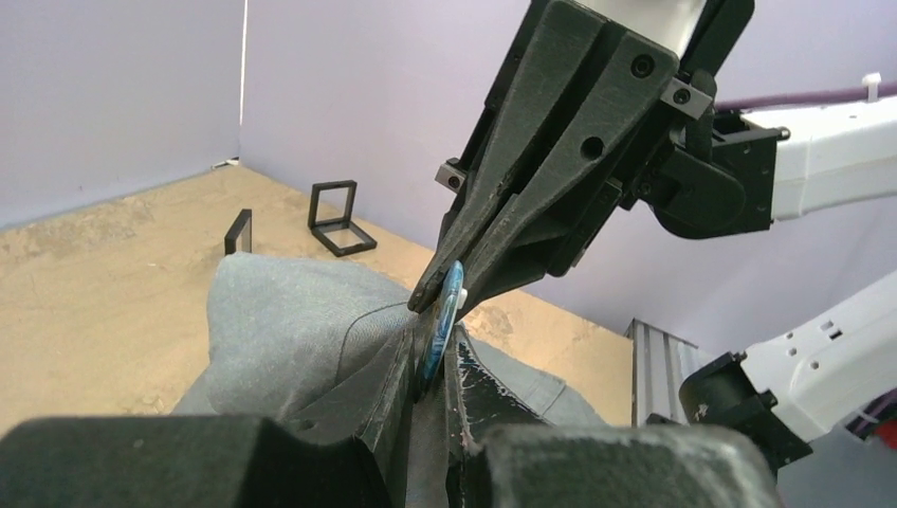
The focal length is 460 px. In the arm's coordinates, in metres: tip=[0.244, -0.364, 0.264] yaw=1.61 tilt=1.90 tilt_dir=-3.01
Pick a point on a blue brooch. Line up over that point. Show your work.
Blue brooch: pixel (444, 309)
Where the gripper would land: (431, 335)
Gap right in the image ≈ -0.001 m
Gap up in the image ≈ -0.014 m (measured parallel to the ground, though from here the point appears above the landing spot)
Image right, in the arm's axes = (cos(yaw), sin(yaw)) = (cos(1.61), sin(1.61)) = (-0.039, 0.999)
Image up, in the arm's axes = (-sin(yaw), cos(yaw)) = (-0.999, -0.039)
Move = gap right × image right + gap up × image up = -0.001 × (-0.039, 0.999) + (-0.014) × (-0.999, -0.039) = (0.014, 0.000) m
Target = tip + move = (0.244, -0.364) + (0.014, 0.000) = (0.258, -0.364) m
Distance to move = √(0.014² + 0.000²) = 0.014 m
Lined up before the move (within 0.02 m)? 0.014 < 0.02, so yes
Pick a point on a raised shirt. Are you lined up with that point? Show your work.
Raised shirt: pixel (286, 319)
Where the gripper would land: (431, 335)
Gap right in the image ≈ -0.056 m
Gap up in the image ≈ 0.040 m
Image right, in the arm's axes = (cos(yaw), sin(yaw)) = (cos(1.61), sin(1.61)) = (-0.039, 0.999)
Image up, in the arm's axes = (-sin(yaw), cos(yaw)) = (-0.999, -0.039)
Move = gap right × image right + gap up × image up = -0.056 × (-0.039, 0.999) + 0.040 × (-0.999, -0.039) = (-0.038, -0.058) m
Target = tip + move = (0.244, -0.364) + (-0.038, -0.058) = (0.206, -0.422) m
Distance to move = √((-0.038)² + (-0.058)²) = 0.069 m
Lined up (within 0.02 m)? 0.069 ≥ 0.02, so no
